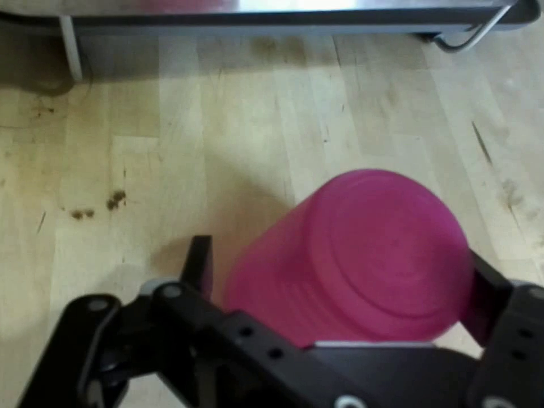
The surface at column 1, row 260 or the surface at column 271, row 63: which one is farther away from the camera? surface at column 271, row 63
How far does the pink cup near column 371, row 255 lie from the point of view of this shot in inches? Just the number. 5.3
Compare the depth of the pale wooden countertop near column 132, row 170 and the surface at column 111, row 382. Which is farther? pale wooden countertop near column 132, row 170
